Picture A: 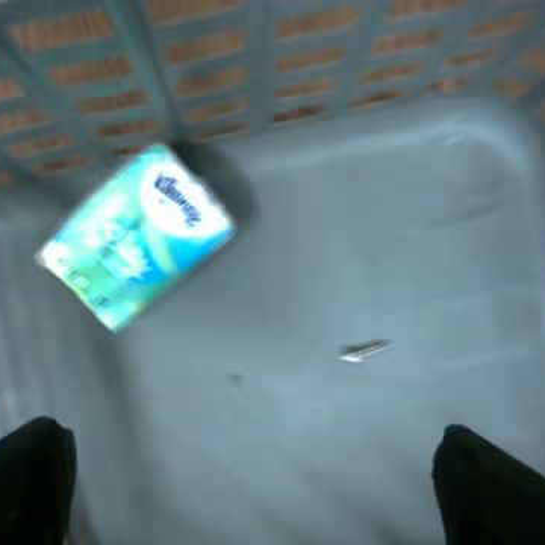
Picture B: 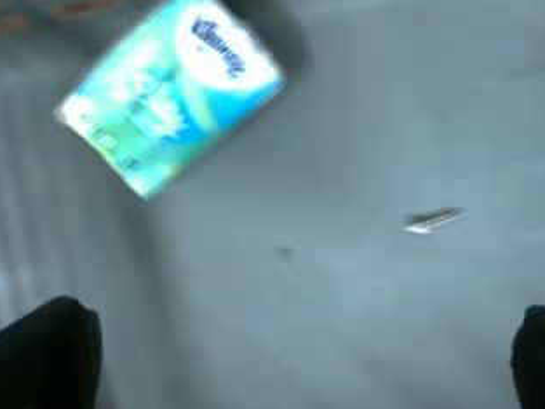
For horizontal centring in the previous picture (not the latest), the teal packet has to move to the right.
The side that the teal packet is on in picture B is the left.
